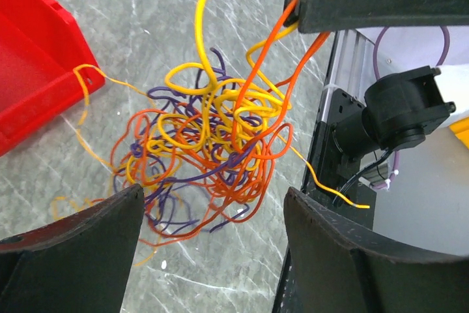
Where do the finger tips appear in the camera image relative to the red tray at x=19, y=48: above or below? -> below
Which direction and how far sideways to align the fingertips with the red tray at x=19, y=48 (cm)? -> 21.3 left
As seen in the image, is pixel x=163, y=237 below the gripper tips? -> yes
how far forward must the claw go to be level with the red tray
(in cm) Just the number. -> 19.3
